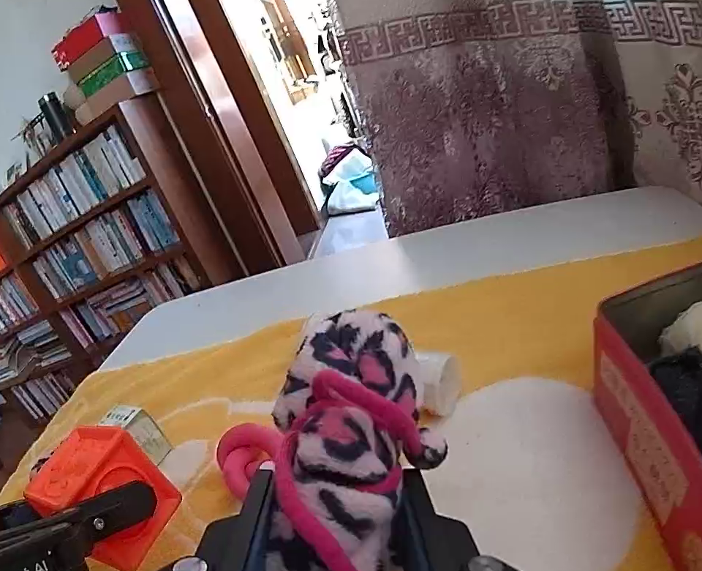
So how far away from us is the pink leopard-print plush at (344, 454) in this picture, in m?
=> 0.095 m.
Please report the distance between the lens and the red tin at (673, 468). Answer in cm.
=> 13.1 cm.
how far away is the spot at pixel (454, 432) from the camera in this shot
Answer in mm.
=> 245 mm.
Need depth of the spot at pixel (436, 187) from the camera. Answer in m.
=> 0.598 m.
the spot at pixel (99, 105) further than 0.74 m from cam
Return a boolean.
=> True
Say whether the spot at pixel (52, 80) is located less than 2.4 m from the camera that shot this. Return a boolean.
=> True
